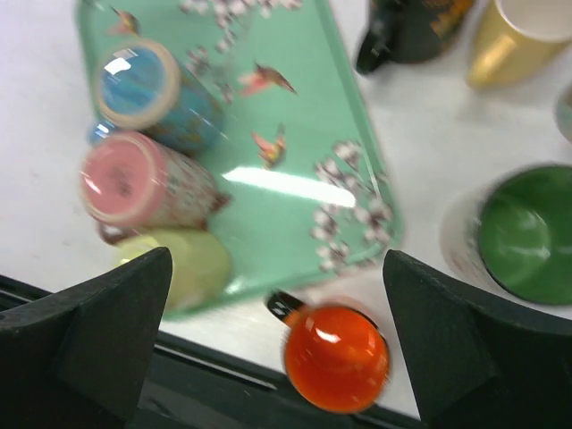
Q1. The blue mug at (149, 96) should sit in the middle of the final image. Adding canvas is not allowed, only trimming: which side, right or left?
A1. Right.

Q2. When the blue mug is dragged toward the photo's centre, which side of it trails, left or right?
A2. Left.

